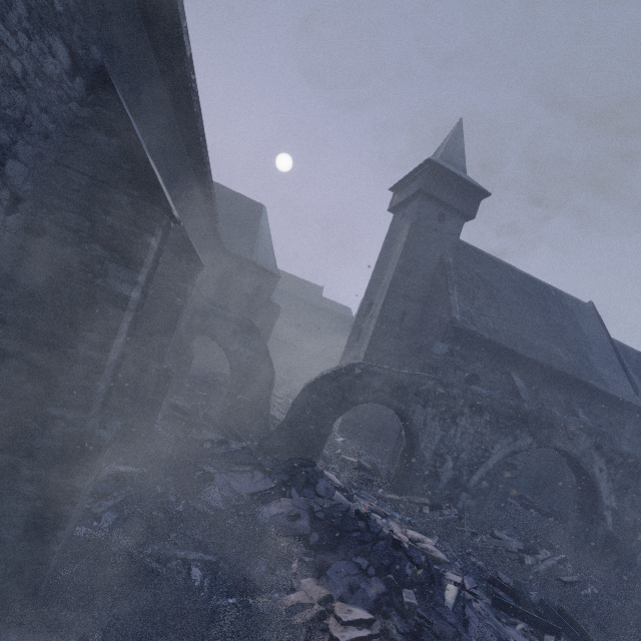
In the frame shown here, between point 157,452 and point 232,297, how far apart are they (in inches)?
554

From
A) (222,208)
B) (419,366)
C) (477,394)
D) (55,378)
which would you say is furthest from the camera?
(222,208)

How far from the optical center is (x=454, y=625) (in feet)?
17.8

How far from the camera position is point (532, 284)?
20797 mm

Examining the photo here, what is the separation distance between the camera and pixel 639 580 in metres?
11.5

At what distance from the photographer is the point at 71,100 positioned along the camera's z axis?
3426 millimetres

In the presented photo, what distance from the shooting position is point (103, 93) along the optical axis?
142 inches

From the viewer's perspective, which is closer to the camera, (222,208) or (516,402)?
(516,402)

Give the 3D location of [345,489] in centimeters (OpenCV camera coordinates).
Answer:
(79, 541, 1028)

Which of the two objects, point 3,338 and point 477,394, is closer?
point 3,338

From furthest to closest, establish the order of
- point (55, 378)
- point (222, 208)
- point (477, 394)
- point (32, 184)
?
point (222, 208), point (477, 394), point (55, 378), point (32, 184)

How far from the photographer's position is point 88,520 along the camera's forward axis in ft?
16.8

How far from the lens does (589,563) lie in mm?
11500

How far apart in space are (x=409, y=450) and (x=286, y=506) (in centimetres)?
526

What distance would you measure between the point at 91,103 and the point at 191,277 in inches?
180

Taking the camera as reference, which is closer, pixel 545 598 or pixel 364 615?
pixel 364 615

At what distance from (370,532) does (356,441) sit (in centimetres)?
976

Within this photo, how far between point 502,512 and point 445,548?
19.9 ft

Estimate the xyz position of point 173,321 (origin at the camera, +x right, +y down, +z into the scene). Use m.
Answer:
(-3.60, 0.01, 7.86)

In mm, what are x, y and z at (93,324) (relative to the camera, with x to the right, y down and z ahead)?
(-2607, 40, 3684)

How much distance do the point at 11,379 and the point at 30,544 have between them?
1882mm

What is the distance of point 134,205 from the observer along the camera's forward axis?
373 cm

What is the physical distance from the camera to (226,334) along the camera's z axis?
35.3 feet
